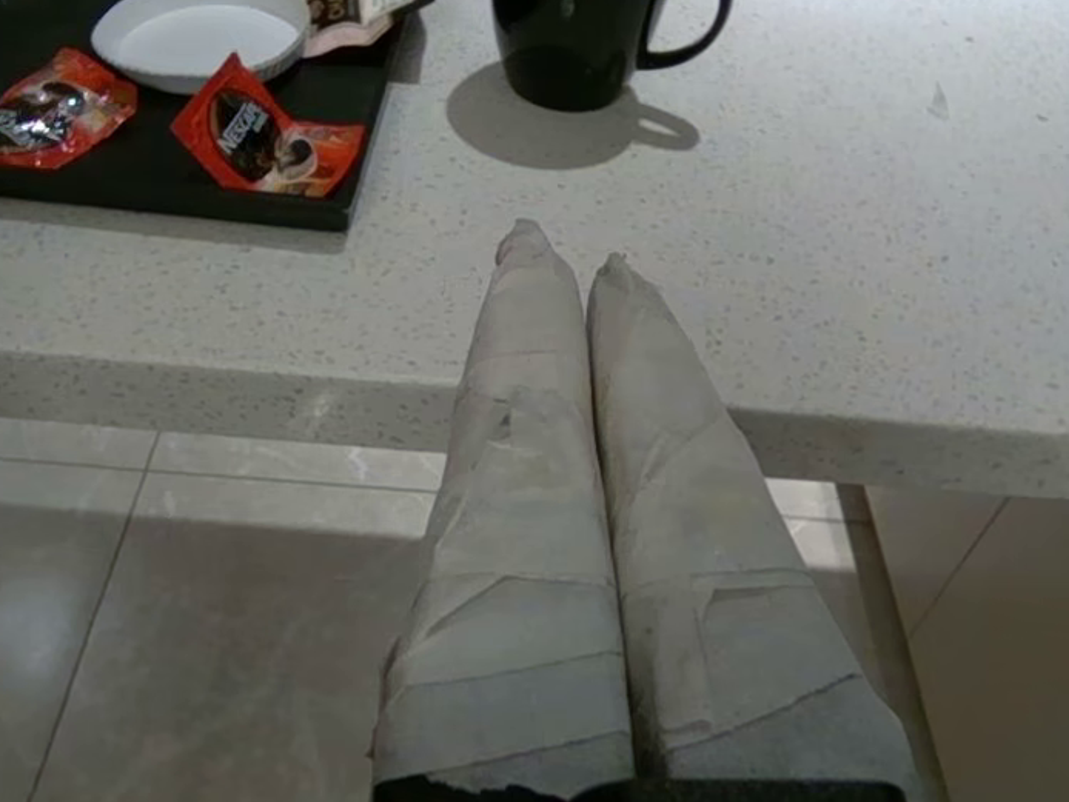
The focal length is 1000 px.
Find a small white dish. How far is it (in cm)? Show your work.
Position in the image: (188, 20)
Opposite edges: (98, 53), (306, 13)
Size in pixels = sqrt((306 - 98)**2 + (53 - 13)**2) = 212 px
True size ~ 9.6 cm
Depth = focal length * true size / size in pixels = 1000 * 9.6 / 212 = 45.3 cm
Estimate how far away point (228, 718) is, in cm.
111.0
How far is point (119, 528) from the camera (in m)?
1.243
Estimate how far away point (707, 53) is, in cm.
50.2
